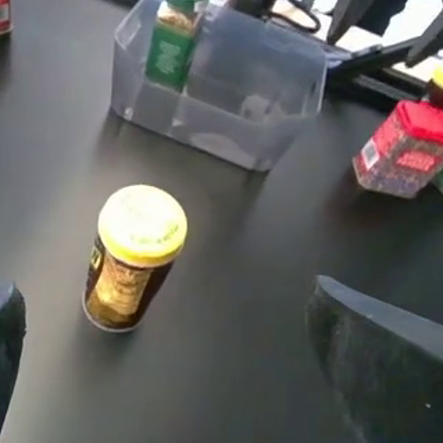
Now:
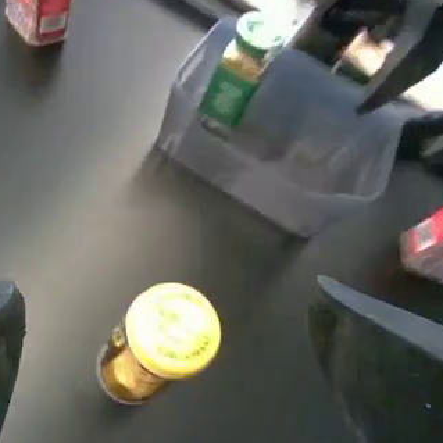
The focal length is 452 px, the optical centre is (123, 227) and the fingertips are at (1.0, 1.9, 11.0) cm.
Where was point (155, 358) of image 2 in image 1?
[131, 248]
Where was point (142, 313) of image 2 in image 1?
[111, 212]
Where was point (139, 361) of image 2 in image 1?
[116, 258]
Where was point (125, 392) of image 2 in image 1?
[113, 314]
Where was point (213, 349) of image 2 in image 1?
[182, 233]
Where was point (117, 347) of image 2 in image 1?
[97, 269]
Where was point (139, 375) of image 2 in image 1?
[120, 279]
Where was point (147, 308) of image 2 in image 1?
[116, 207]
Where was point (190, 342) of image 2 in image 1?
[160, 228]
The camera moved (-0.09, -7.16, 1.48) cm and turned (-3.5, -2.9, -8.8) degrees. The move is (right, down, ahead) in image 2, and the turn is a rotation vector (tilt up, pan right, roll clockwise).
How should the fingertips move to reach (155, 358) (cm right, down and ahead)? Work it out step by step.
Match in image 1: (131, 248)
Lens distortion: small
With the camera's turn undone = (131, 248) rotated by (3.5, 2.9, 8.8) degrees = (153, 223)
Parallax in y = 223 - 358 = -135 px
Pixels from centre = 223 - 227 = -4 px
Depth = (focal length · move down - pixels from centre · move ahead) / parallax = (452 · (-7.16) - (-4) · 1.48) / (-135) = (-3236.32 - (-5.92)) / (-135) = -3230.4 / (-135) = 23.9 cm
Right of the camera = (x - centre x) · depth / focal length = (155 - 123) · 23.9 / 452 = 1.7 cm
Down from the camera = (y - centre y) · depth / focal length = (358 - 227) · 23.9 / 452 = 6.9 cm
Offset = (right, down, depth) - fingertips = (1.7, 6.9, 23.9) - (1.0, 1.9, 11.0) = (0.7, 5.0, 12.9) cm
Would closing now pinch that exact spot? no
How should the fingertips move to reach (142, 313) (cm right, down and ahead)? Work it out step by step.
Match in image 1: (111, 212)
Lens distortion: small
With the camera's turn undone = (111, 212) rotated by (3.5, 2.9, 8.8) degrees = (138, 184)
Parallax in y = 184 - 313 = -129 px
Pixels from centre = 184 - 227 = -43 px
Depth = (focal length · move down - pixels from centre · move ahead) / parallax = (452 · (-7.16) - (-43) · 1.48) / (-129) = (-3236.32 - (-63.64)) / (-129) = -3172.68 / (-129) = 24.6 cm
Right of the camera = (x - centre x) · depth / focal length = (142 - 123) · 24.6 / 452 = 1.0 cm
Down from the camera = (y - centre y) · depth / focal length = (313 - 227) · 24.6 / 452 = 4.7 cm
Offset = (right, down, depth) - fingertips = (1.0, 4.7, 24.6) - (1.0, 1.9, 11.0) = (0.0, 2.8, 13.6) cm
Would closing now pinch that exact spot? no
